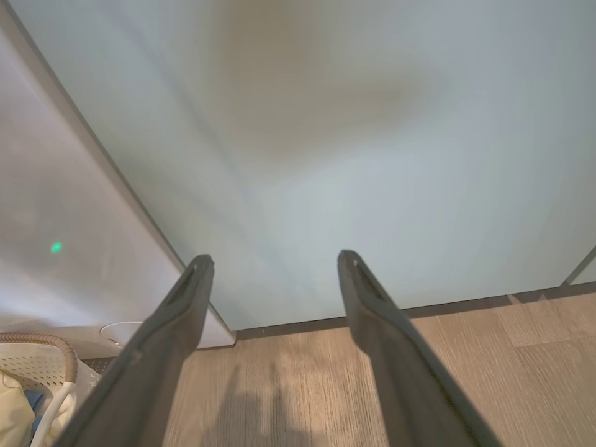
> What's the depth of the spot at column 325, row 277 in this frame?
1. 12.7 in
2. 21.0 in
1. 12.7 in
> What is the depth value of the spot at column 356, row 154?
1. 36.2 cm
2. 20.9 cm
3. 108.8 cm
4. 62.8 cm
2. 20.9 cm
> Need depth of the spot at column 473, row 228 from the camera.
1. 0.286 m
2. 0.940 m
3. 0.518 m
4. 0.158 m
1. 0.286 m
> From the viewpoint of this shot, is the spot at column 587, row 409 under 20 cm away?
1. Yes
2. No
2. No
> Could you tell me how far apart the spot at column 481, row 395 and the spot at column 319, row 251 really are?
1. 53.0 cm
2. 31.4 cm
2. 31.4 cm
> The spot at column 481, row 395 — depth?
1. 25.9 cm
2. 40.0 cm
2. 40.0 cm
